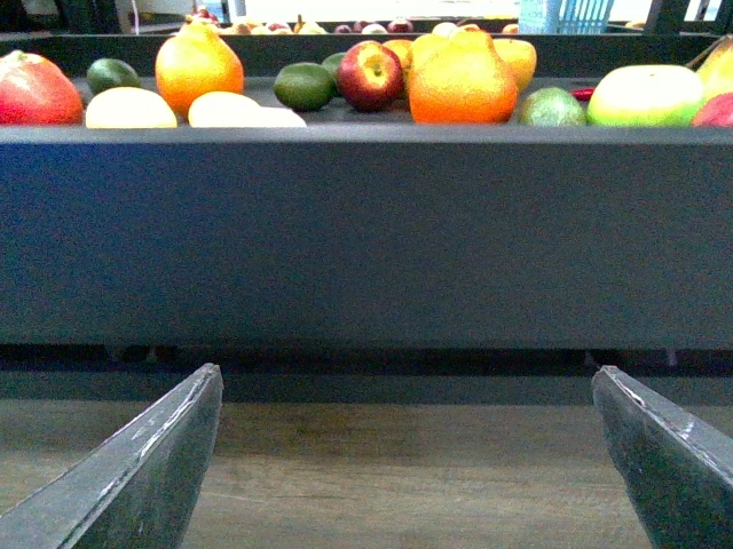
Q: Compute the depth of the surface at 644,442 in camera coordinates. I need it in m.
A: 0.083m.
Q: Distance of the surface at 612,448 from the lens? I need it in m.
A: 0.093m.
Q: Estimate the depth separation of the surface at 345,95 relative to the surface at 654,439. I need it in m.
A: 0.494m.
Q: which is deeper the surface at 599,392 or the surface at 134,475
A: The surface at 599,392.
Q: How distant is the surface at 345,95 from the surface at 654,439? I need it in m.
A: 0.564m.
